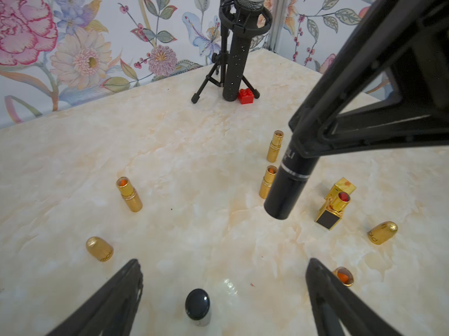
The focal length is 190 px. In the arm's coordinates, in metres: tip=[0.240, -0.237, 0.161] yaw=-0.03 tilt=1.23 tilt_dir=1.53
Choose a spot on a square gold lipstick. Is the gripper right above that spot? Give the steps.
Square gold lipstick: pixel (334, 203)
Where the gripper would land: (219, 315)
Error right in the image ~ 0.148 m
Error up in the image ~ 0.105 m
Image right, in the arm's axes = (cos(yaw), sin(yaw)) = (cos(-0.03), sin(-0.03)) = (1.000, -0.030)
Image up, in the arm's axes = (-sin(yaw), cos(yaw)) = (0.030, 1.000)
Move = error right * image right + error up * image up = 0.148 * (1.000, -0.030) + 0.105 * (0.030, 1.000) = (0.151, 0.101) m
Target = tip + move = (0.240, -0.237) + (0.151, 0.101) = (0.391, -0.136) m
Distance to move = sqrt(0.151**2 + 0.101**2) = 0.182 m
Lined up (within 0.02 m)? 0.182 >= 0.02, so no
